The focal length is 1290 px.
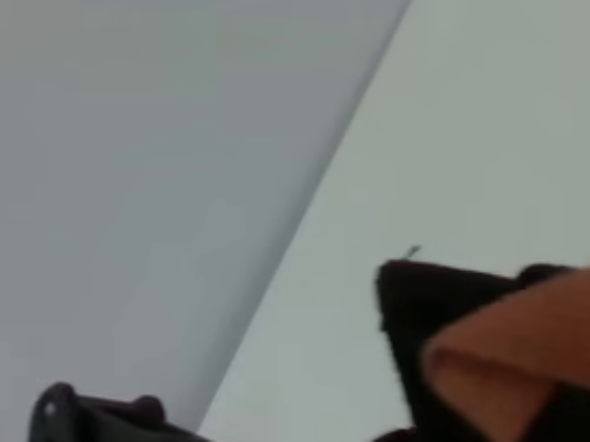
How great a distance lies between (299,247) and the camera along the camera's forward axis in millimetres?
787

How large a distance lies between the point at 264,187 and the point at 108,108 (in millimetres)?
109

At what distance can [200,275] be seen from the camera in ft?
2.581

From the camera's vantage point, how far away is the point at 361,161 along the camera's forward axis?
771mm

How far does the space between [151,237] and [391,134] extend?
154 millimetres

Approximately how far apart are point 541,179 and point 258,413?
226mm

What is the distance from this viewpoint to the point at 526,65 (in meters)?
0.662

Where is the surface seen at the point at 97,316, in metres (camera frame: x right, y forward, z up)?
(-0.114, 0.763, -0.055)

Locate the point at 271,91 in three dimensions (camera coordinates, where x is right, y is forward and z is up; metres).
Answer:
(-0.015, 0.795, 0.080)

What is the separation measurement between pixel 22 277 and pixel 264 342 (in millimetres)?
142

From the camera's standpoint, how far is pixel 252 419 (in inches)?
28.85

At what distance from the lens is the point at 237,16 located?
0.781 metres

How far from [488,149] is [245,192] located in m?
0.192

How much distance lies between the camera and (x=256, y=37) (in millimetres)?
788

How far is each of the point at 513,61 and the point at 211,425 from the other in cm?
27.8

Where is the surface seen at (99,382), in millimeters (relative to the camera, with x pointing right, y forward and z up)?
(-113, 767, -94)

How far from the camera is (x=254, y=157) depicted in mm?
794

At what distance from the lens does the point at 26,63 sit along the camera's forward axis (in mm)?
731
